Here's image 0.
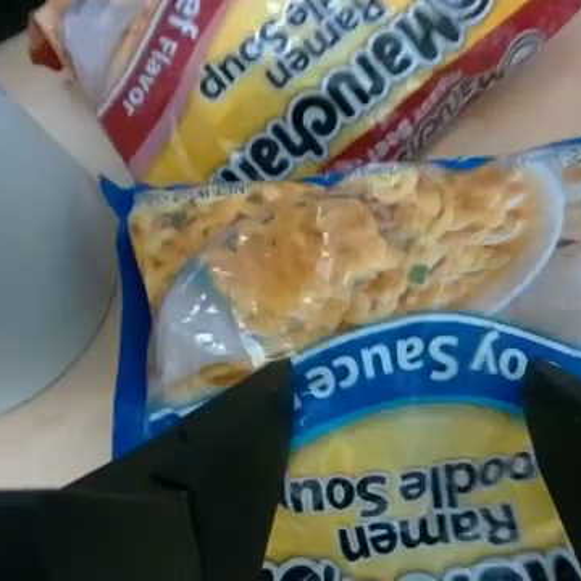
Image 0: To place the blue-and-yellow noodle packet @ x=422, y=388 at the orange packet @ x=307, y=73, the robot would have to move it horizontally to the left in the image.
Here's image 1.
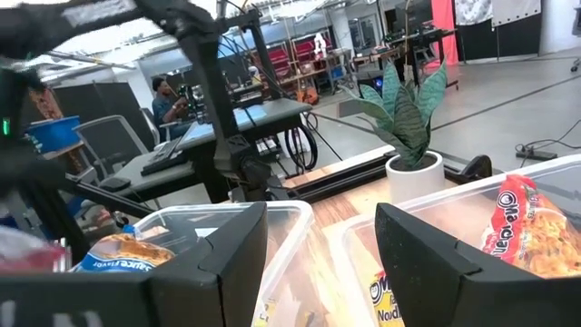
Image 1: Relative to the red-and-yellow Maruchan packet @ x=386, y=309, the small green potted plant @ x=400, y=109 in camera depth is farther.
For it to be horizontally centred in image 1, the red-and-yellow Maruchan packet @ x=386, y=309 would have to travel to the left.
